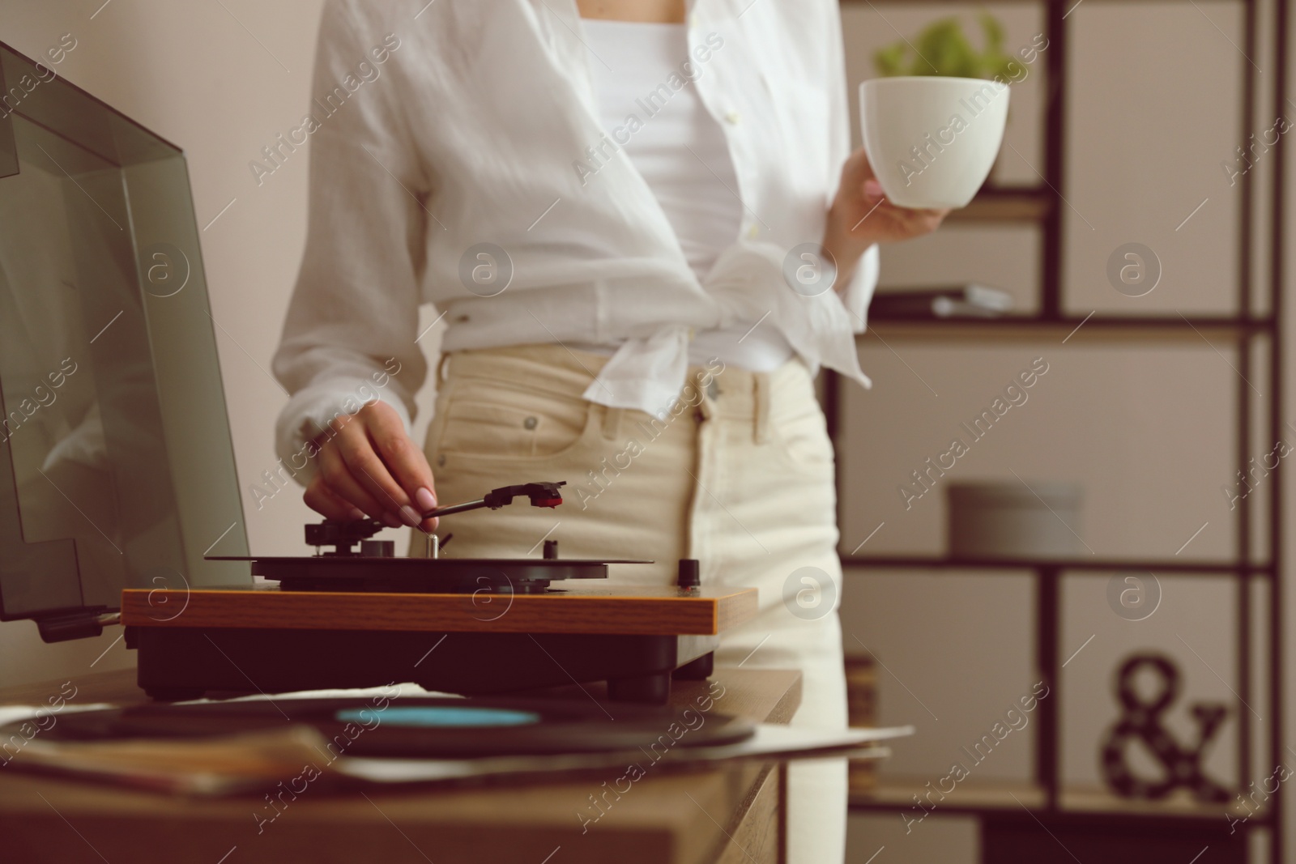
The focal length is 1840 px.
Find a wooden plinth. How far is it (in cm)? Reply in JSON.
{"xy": [454, 609], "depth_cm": 99.6}
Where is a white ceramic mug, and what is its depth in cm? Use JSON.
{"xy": [932, 136], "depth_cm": 137.6}
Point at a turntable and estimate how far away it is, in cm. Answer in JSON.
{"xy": [428, 622], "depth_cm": 99.8}
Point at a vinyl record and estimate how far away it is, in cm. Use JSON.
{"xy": [420, 723], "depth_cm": 84.4}
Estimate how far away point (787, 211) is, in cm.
159.6
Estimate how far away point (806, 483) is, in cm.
151.0
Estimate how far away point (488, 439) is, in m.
1.45
